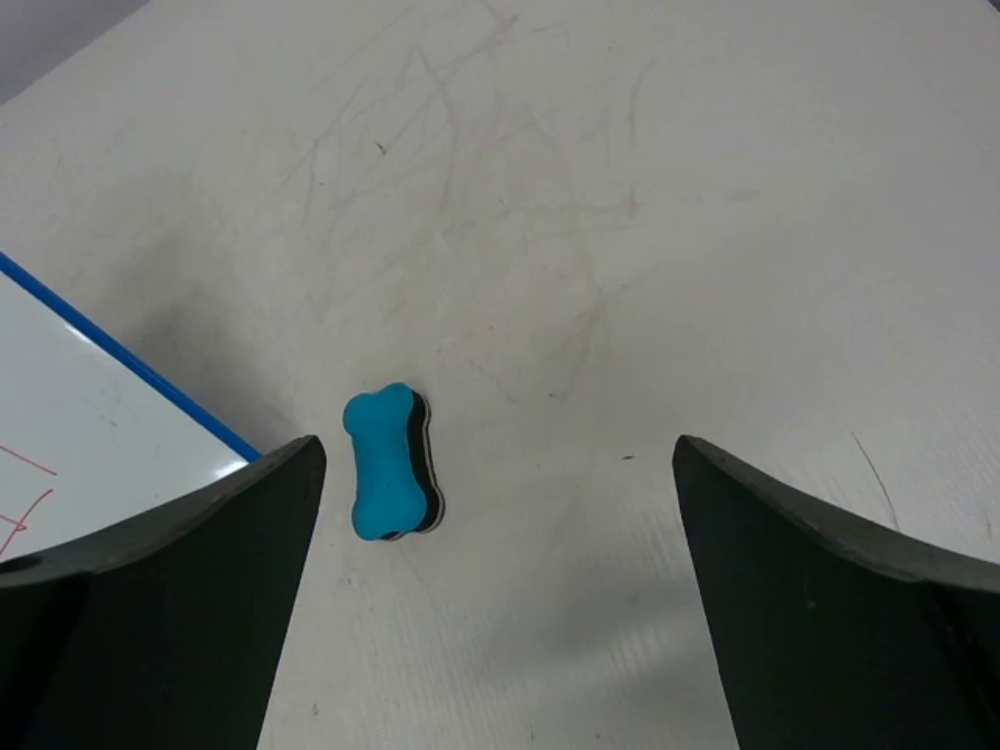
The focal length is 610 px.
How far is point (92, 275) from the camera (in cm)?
44.7
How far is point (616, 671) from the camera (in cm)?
25.0
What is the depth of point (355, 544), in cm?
30.1
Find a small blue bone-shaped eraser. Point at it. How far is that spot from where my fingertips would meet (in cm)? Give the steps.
Where the fingertips would meet: at (496, 455), depth ≈ 14.9 cm
Small blue bone-shaped eraser: at (397, 500), depth ≈ 27.5 cm
Forward = object depth - fingertip depth = 27.5 - 14.9 = 12.6 cm
Right of the fingertips ≈ -4.6 cm
Down from the fingertips ≈ 3.5 cm
Total distance = sqrt(forward^2 + right^2 + down^2) = sqrt(12.6^2 + (-4.6)^2 + 3.5^2) = 13.9 cm
